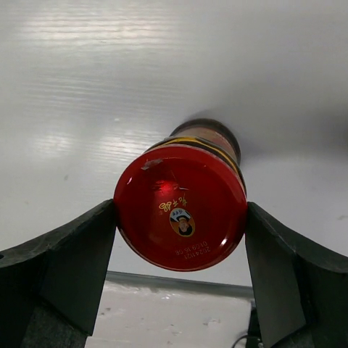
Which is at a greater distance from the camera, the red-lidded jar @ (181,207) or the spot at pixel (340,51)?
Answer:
spot at pixel (340,51)
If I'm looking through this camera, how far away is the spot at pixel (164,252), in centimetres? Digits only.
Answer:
14.0
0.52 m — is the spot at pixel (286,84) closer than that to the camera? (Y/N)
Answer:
Y
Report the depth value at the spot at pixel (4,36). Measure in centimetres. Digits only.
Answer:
25.6
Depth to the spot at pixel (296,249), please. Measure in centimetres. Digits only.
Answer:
8.1
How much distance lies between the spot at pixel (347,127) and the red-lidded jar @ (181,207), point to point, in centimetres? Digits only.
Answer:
18.6
